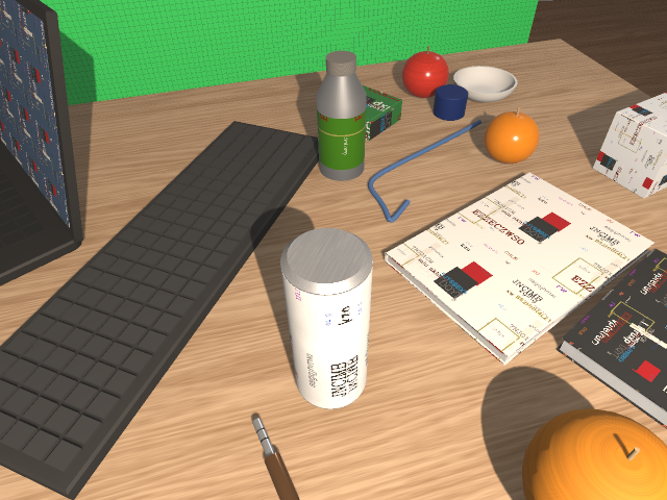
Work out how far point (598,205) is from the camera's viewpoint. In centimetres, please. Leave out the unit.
51.4
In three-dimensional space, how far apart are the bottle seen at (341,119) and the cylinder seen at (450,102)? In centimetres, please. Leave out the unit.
19.6
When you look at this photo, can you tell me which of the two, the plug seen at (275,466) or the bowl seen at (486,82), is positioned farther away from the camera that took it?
bowl
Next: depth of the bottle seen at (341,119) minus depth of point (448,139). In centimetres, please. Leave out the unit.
-10.4
